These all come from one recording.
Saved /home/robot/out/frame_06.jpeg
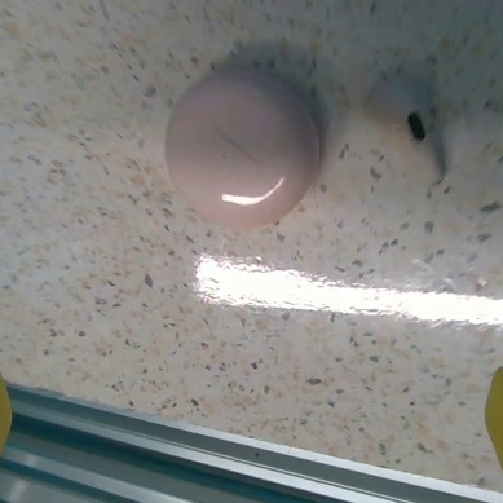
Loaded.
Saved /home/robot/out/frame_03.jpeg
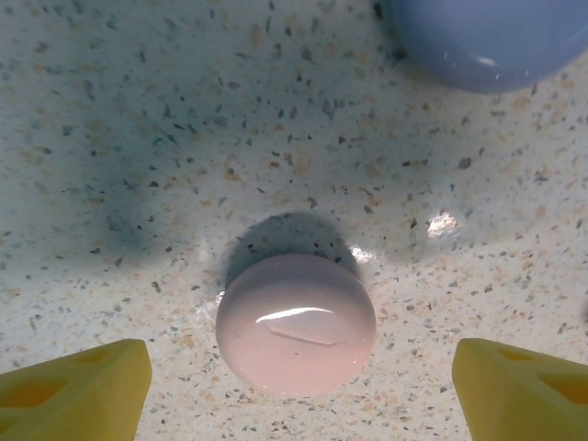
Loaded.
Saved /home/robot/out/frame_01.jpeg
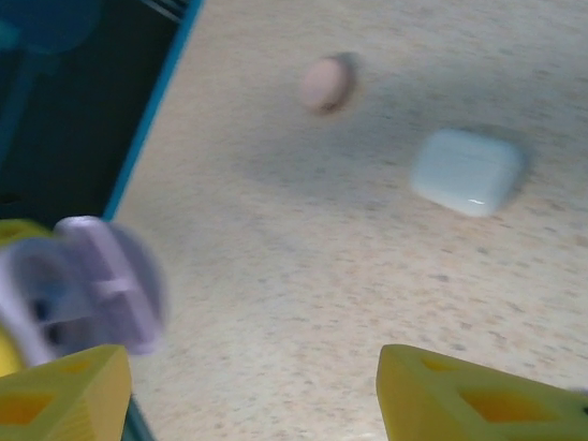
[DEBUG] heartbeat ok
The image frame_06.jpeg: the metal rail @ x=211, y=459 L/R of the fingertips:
left
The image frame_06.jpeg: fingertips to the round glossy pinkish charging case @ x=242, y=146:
0.1 centimetres to the left / 2.0 centimetres up / 7.9 centimetres forward
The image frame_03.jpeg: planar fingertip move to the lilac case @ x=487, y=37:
3.9 centimetres to the right / 7.4 centimetres up
